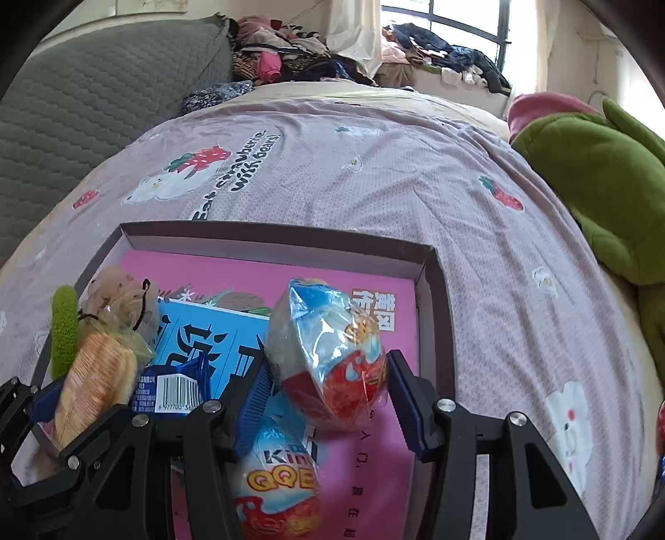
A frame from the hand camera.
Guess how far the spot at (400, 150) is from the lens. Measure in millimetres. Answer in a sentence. The spot at (400, 150) sits 330 mm from the camera.
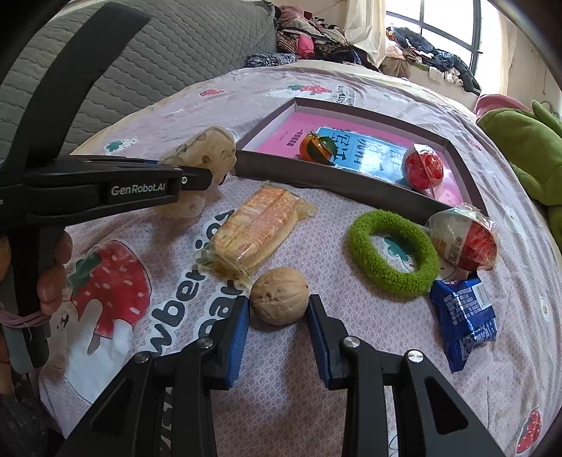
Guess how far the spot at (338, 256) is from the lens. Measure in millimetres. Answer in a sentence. The spot at (338, 256) sits 155 mm from the camera.
